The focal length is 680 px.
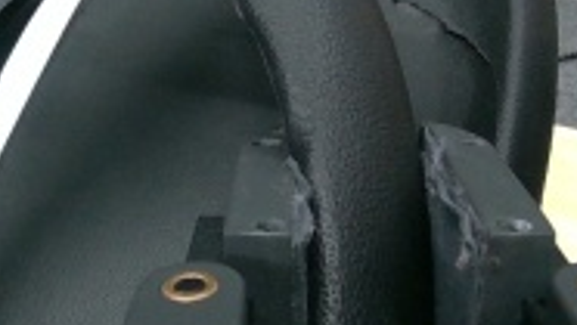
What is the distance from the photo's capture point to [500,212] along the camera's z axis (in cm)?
7.4

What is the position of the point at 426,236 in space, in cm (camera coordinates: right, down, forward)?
(1.8, 1.0, 8.7)

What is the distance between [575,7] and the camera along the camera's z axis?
1191mm

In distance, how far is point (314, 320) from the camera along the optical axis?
80mm

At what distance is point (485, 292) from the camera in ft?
0.233

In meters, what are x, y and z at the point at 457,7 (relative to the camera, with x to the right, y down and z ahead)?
(0.041, -0.037, 0.160)

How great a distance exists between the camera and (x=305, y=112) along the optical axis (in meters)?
0.086

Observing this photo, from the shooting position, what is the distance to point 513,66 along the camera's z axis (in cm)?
13.7

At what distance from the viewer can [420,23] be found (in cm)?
16.0

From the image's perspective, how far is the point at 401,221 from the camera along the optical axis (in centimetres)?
8.5

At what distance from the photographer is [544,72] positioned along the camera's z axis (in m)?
0.139

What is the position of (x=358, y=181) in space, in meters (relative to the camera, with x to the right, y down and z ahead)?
(0.009, 0.002, 0.085)
